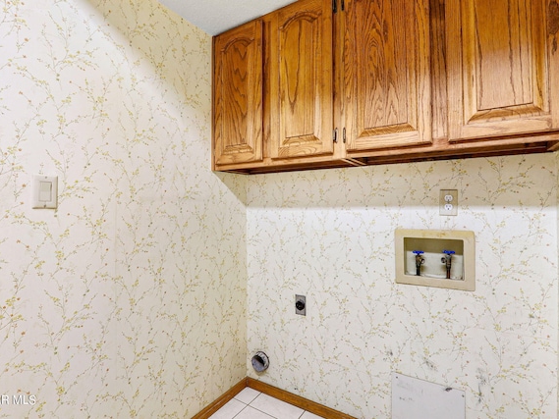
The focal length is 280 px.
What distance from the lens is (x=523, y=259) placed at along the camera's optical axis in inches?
48.8

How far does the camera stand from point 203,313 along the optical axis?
1656mm

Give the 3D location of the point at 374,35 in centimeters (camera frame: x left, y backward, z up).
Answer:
(-42, -123, 76)

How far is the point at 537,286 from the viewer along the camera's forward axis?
1.21m

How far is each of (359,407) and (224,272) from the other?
3.59 feet

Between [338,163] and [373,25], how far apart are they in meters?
0.64

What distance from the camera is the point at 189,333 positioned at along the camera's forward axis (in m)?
1.57

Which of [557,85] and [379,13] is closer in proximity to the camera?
[557,85]

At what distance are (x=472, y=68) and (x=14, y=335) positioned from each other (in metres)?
1.86

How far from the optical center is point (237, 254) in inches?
75.3

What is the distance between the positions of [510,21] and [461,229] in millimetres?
842

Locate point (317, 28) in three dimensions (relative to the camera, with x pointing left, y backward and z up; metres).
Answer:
(-0.19, -1.37, 0.87)

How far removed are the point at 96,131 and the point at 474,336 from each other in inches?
75.1

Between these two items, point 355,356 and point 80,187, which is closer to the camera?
point 80,187

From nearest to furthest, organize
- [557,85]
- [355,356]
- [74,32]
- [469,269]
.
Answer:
1. [557,85]
2. [74,32]
3. [469,269]
4. [355,356]

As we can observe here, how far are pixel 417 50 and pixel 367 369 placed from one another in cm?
159

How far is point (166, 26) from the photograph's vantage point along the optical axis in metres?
1.45

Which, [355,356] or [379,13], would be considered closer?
[379,13]

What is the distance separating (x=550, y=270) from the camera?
3.92 ft

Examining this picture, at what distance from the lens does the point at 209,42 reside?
171cm

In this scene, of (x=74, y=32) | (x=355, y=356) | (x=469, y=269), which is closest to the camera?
(x=74, y=32)

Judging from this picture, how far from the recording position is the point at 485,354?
130 centimetres

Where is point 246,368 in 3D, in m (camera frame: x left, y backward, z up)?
(0.23, -1.98, -1.11)
